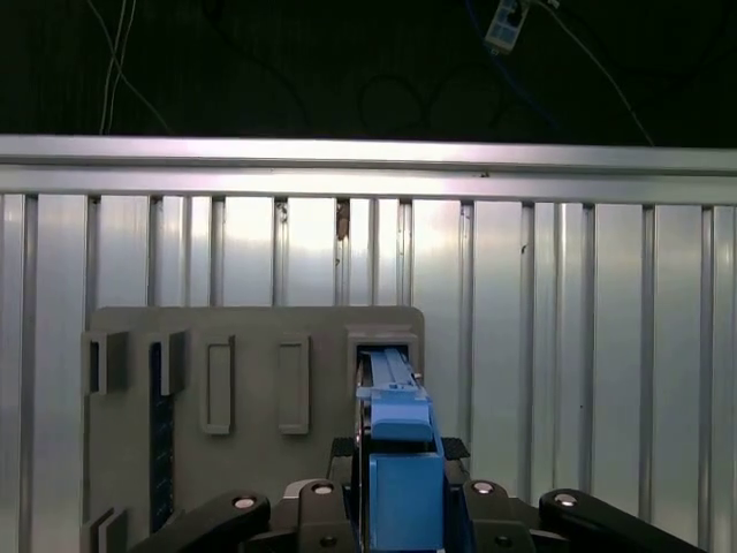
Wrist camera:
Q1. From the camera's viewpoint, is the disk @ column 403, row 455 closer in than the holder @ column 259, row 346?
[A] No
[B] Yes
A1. [B] Yes

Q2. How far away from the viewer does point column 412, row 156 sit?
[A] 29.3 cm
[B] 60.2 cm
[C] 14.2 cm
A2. [A] 29.3 cm

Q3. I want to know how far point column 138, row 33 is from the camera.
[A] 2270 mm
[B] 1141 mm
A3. [B] 1141 mm

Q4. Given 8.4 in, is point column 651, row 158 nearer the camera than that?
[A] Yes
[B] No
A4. [B] No

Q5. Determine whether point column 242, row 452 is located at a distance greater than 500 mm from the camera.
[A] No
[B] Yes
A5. [A] No

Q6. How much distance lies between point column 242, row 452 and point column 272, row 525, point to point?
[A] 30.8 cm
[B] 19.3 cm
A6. [B] 19.3 cm

